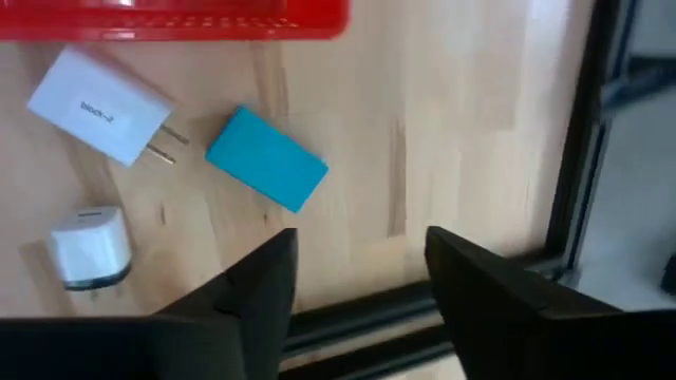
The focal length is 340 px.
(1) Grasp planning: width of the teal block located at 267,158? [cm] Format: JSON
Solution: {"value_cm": 3.5}
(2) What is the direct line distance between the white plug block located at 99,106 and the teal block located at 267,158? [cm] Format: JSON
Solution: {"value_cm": 8.3}
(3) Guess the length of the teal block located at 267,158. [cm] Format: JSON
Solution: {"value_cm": 6.3}
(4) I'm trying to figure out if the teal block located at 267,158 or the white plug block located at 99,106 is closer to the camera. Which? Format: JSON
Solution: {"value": "white plug block"}
